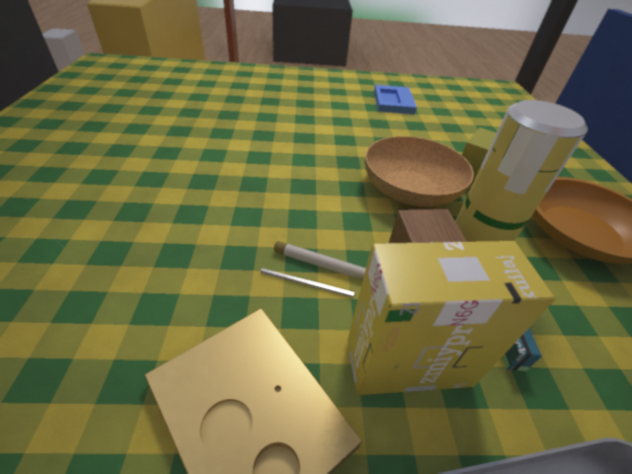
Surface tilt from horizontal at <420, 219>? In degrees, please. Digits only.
0

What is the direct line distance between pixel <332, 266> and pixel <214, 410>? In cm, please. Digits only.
14.1

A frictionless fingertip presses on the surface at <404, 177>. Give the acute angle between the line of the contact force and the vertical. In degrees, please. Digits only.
0

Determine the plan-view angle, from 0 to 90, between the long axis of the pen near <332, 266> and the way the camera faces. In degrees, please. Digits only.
74

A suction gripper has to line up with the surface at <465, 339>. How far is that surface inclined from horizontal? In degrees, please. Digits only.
90

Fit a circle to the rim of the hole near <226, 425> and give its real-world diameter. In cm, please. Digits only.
2.9

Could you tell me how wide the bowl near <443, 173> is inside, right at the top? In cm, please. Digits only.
11.4

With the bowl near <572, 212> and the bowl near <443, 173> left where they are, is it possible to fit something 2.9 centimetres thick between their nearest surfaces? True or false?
true

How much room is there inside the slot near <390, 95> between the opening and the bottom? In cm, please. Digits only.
0.7

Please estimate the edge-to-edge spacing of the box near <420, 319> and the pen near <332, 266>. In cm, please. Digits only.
4.9

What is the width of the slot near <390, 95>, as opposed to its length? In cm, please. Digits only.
2.9

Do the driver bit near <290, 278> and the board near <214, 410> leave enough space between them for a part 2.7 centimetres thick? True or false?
true

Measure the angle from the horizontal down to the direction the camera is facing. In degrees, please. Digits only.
44

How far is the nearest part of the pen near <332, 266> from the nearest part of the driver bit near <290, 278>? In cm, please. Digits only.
1.5

